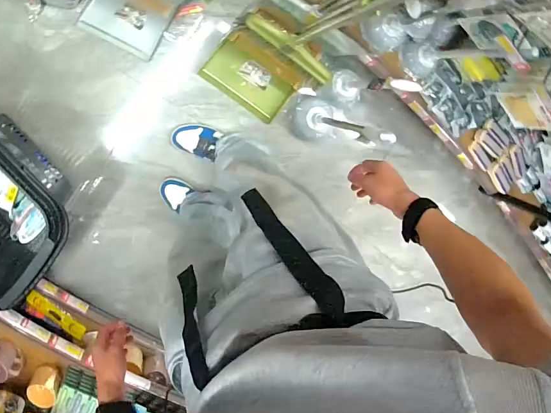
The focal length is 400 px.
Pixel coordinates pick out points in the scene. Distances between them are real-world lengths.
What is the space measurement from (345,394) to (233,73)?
1.116 meters

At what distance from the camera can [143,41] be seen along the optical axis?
1.091 metres

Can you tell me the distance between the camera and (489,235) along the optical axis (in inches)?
68.50

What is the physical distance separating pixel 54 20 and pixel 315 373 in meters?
1.265

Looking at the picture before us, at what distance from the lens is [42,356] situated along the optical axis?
3.001 ft

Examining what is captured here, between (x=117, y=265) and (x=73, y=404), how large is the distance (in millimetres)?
515

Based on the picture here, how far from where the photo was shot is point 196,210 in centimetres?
118.7

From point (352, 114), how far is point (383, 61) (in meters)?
0.222

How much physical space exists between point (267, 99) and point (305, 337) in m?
1.051

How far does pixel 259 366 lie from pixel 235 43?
3.458 feet

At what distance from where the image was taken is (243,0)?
45.70 inches

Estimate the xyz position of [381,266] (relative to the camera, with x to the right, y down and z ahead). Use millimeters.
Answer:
(404, 224, 1463)

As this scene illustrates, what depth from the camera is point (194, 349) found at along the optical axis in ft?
1.436

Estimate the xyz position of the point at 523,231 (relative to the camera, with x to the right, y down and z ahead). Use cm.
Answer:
(120.2, 10.0, 163.8)

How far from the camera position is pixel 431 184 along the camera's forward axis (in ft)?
4.969

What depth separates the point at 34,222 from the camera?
1.078 metres

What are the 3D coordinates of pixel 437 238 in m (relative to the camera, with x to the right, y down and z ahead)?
(0.195, 0.036, 0.447)

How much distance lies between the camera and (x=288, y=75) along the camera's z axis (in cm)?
124.9
